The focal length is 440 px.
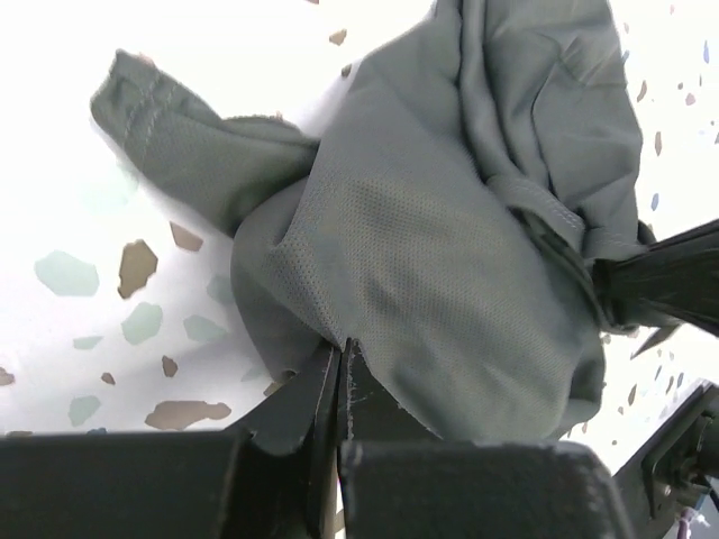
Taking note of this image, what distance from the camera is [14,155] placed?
131 mm

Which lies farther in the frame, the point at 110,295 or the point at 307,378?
the point at 110,295

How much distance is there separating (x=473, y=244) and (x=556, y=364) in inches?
2.35

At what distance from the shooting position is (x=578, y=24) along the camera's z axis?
0.211m

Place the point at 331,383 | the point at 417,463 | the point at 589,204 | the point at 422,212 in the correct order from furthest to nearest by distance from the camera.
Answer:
the point at 589,204 > the point at 422,212 > the point at 331,383 > the point at 417,463

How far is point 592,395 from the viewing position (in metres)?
0.213

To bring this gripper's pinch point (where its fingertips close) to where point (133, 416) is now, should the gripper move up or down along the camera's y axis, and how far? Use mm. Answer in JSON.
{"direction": "down", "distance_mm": 28}

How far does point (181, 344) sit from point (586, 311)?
168mm

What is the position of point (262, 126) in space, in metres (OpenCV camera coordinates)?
(-0.037, -0.052, 0.155)

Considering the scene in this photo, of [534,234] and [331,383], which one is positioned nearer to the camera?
[331,383]

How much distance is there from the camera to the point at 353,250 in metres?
0.142

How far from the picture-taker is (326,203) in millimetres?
136

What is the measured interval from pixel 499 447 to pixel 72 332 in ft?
0.511

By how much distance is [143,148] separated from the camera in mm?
142

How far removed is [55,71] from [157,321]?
0.086 meters

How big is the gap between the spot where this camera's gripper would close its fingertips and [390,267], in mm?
31

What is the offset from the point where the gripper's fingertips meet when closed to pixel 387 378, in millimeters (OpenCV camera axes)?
(15, 14, 9)

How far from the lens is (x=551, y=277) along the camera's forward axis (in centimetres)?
18.1

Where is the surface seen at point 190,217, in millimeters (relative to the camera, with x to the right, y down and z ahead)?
(-65, -21, 160)

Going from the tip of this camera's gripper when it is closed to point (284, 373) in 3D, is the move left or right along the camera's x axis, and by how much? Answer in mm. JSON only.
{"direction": "left", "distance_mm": 25}

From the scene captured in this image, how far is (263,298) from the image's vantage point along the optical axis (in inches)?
5.78

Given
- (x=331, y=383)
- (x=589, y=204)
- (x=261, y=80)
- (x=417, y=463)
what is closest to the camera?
(x=417, y=463)

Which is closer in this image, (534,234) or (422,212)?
(422,212)

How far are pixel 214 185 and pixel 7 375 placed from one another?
8.8 cm

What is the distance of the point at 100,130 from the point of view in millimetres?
141

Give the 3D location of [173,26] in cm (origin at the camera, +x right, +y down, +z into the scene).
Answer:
(-6.6, -8.5, 14.9)
